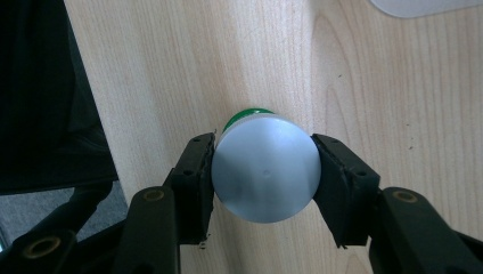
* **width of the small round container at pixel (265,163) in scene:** 0.04 m.
